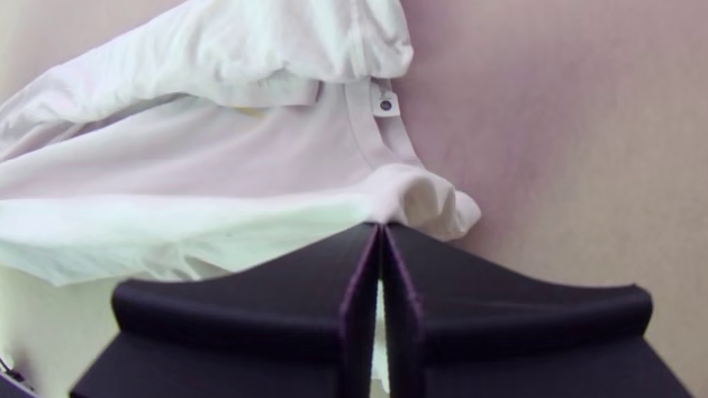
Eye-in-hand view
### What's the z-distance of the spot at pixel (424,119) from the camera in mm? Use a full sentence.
The depth of the spot at pixel (424,119) is 222 millimetres.

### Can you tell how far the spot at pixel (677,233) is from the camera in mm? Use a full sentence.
In this image, the depth of the spot at pixel (677,233) is roughly 185 millimetres.

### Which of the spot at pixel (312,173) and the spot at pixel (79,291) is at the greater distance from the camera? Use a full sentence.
Between the spot at pixel (79,291) and the spot at pixel (312,173), the one that lies farther from the camera is the spot at pixel (79,291).

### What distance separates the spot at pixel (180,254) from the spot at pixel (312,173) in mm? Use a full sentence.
The 3D distance between the spot at pixel (180,254) and the spot at pixel (312,173) comes to 97 millimetres.

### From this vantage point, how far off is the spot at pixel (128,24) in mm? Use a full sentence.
The camera is separated from the spot at pixel (128,24) by 281 millimetres.

